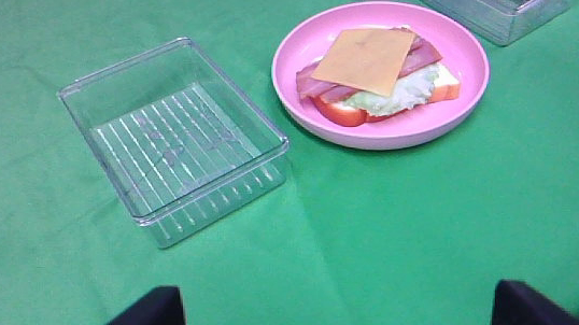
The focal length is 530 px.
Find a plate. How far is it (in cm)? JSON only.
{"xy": [415, 126], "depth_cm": 49.9}
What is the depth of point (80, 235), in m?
0.44
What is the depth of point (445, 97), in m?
0.52
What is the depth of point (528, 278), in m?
0.40
